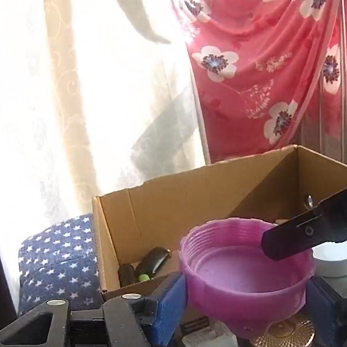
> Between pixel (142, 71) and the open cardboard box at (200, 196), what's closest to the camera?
Looks like the open cardboard box at (200, 196).
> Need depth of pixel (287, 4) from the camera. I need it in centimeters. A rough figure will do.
It's about 133 cm away.
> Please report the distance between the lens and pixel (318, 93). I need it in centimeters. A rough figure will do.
135 cm, roughly.
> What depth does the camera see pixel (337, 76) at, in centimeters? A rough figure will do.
Around 125 cm.
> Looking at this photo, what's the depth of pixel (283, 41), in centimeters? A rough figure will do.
130 cm or so.
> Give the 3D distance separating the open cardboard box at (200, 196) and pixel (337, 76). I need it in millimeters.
Straight line: 1106 mm.
